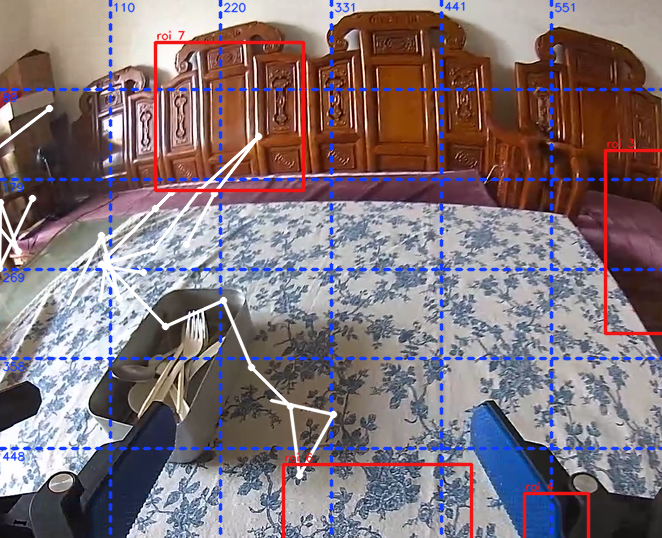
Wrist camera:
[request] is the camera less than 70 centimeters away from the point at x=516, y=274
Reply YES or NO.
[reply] YES
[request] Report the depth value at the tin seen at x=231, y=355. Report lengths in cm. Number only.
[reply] 37.0
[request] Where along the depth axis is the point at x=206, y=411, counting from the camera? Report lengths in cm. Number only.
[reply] 30.5
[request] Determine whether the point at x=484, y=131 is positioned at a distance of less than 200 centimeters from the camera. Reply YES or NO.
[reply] YES
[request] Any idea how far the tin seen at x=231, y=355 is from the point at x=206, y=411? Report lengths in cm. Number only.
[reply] 7.6
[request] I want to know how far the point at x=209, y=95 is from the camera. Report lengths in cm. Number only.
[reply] 142.4
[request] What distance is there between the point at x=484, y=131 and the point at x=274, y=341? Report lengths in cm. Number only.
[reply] 118.5
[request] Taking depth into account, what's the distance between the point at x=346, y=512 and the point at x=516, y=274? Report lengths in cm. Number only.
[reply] 42.3
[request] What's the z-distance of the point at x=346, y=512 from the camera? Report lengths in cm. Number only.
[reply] 24.4
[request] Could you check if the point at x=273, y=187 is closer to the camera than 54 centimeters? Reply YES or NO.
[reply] NO
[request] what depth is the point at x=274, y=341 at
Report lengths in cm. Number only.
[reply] 43.0
